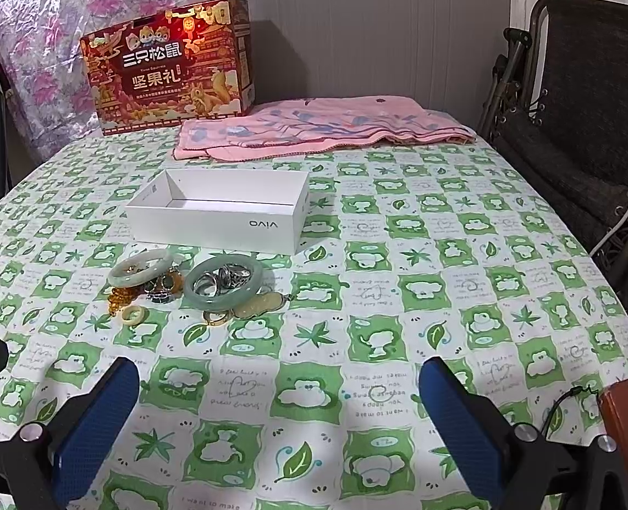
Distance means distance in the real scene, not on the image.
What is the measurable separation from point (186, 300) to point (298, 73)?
2.466 feet

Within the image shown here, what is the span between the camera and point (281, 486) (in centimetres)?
15.9

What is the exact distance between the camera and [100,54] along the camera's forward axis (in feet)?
1.901

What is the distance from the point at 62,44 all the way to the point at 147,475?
108.6cm

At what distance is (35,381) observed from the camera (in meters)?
0.191

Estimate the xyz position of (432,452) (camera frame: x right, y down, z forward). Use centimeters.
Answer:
(7.6, 11.9, 17.3)

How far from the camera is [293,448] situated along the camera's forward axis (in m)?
0.179

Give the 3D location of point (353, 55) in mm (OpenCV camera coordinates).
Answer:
(116, -521, 774)

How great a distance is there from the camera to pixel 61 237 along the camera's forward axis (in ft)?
1.150

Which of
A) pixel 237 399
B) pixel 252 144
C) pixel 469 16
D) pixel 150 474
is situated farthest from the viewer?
pixel 469 16

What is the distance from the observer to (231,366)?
22.5cm

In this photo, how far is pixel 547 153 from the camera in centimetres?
51.9

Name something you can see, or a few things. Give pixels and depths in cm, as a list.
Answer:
- jewelry (188, 287): 27.5 cm

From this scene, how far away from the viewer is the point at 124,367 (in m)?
0.092

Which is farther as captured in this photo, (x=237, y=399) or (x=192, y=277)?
(x=192, y=277)

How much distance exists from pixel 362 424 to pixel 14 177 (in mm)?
1314

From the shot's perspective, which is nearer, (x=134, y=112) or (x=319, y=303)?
(x=319, y=303)

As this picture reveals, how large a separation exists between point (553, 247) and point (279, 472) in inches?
14.84
